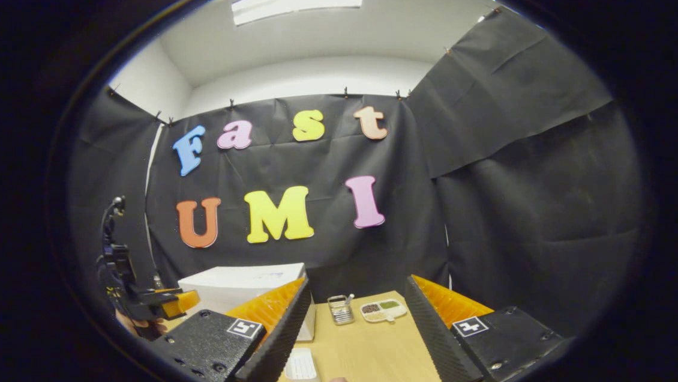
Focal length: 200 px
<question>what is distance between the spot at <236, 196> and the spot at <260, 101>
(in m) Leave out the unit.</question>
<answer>0.772</answer>
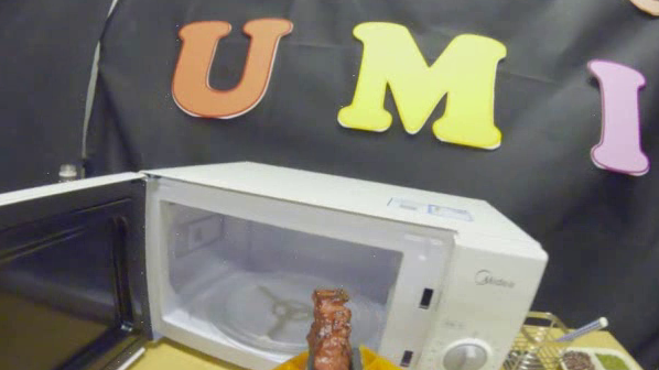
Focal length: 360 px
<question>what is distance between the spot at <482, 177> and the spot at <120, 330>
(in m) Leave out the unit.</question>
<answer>0.720</answer>
